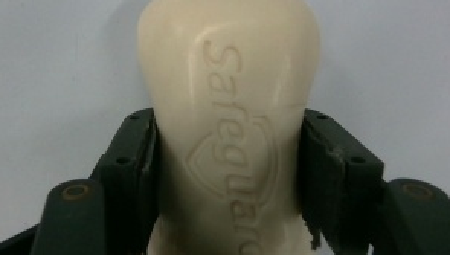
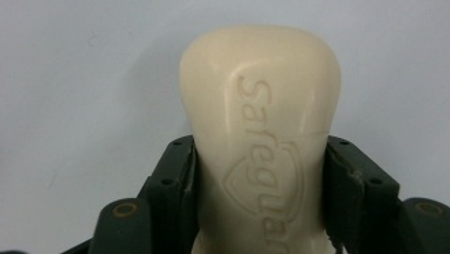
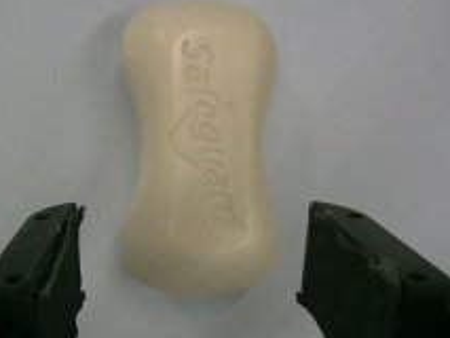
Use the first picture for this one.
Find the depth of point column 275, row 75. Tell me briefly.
The camera is 8 cm from point column 275, row 75.
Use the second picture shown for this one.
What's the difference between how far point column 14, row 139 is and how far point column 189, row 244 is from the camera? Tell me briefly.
Something like 5 cm.
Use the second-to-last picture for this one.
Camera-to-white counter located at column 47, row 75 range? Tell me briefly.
Close to 13 cm.
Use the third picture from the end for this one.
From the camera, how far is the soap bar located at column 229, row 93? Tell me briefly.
About 8 cm from the camera.
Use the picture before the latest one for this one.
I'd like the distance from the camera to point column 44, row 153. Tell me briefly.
It's 13 cm away.
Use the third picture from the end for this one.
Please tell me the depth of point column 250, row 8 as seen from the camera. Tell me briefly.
It's roughly 8 cm from the lens.
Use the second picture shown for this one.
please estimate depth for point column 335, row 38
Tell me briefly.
14 cm from the camera.
